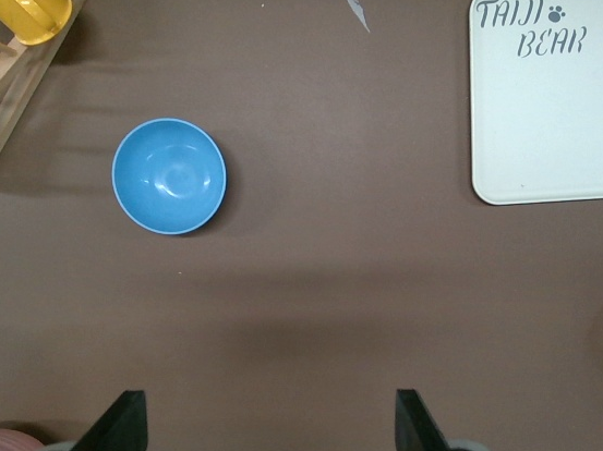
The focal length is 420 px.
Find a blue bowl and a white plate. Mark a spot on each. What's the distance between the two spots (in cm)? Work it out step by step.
Blue bowl: at (168, 169), depth ≈ 52.7 cm
White plate: at (558, 64), depth ≈ 51.2 cm
Gap across the image ≈ 49.8 cm
Depth gap = 52.7 − 51.2 = 1.5 cm
Straight-line distance = √(gap across the image² + depth gap²) = √(49.8² + 1.5²) = 49.8 cm
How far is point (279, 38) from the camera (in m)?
0.518
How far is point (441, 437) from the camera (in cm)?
11.7
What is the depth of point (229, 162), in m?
0.537
